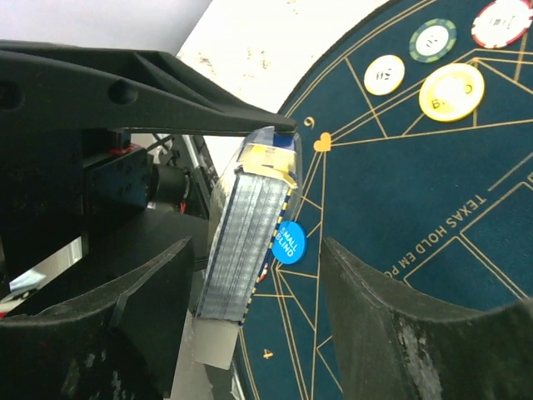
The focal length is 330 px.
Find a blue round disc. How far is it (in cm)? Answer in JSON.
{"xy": [289, 246], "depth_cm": 38.2}
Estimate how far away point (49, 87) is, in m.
0.092
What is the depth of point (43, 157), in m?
0.117
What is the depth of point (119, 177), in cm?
16.5
